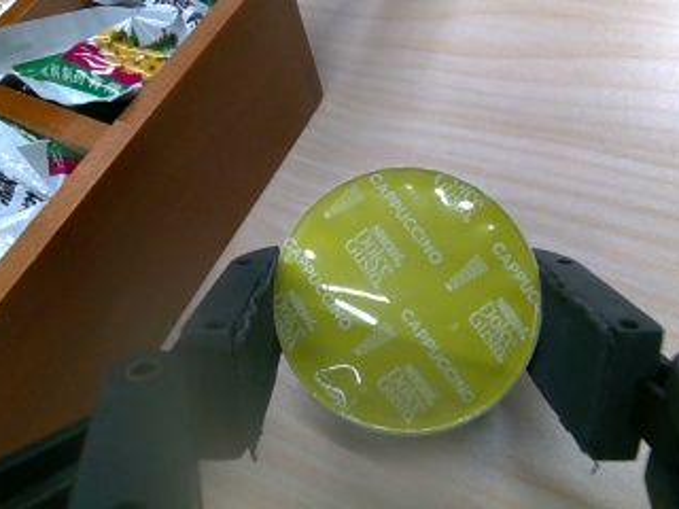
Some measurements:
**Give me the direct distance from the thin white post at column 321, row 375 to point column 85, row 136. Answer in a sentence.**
I can't answer that: there isn't a thin white post in the photo.

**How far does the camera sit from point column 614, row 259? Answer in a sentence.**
It's roughly 0.121 meters from the lens.

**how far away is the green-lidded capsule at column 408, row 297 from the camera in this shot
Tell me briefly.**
About 0.080 meters from the camera.

